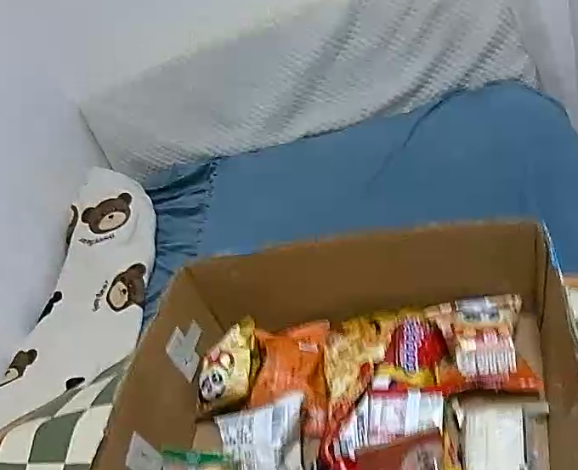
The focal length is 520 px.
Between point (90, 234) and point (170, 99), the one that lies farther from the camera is point (170, 99).
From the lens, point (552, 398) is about one foot away.
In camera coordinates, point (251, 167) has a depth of six feet.
